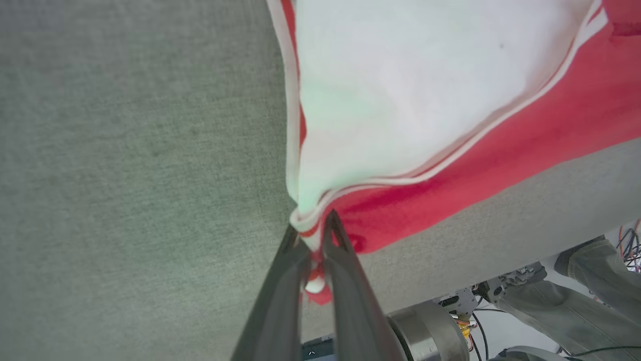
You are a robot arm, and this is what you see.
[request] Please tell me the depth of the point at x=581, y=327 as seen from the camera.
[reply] 20.2 in
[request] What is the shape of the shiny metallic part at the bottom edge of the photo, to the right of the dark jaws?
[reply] The shiny metallic part is cylindrical.
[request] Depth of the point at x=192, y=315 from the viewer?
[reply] 5.8 in
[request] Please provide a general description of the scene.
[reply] A red and white piece of fabric with pale piping lies on a plain grey surface, with one corner between two dark jaws. Some machinery and loose wires are visible towards the lower right.
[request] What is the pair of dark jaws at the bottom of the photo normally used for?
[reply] Gripping and holding objects.
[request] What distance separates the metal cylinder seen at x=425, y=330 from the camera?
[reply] 15.7 in
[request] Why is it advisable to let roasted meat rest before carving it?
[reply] Resting helps the meat to retain its juices when it is carved.
